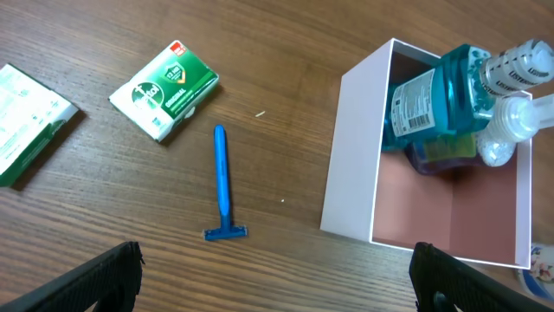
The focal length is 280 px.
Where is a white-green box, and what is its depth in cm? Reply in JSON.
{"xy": [25, 121], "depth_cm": 22.5}
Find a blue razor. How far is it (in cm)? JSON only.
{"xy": [223, 184], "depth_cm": 27.7}
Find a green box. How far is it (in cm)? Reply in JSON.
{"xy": [164, 91], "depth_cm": 25.9}
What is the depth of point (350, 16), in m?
0.368
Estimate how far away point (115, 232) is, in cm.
25.6
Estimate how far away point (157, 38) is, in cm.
29.1
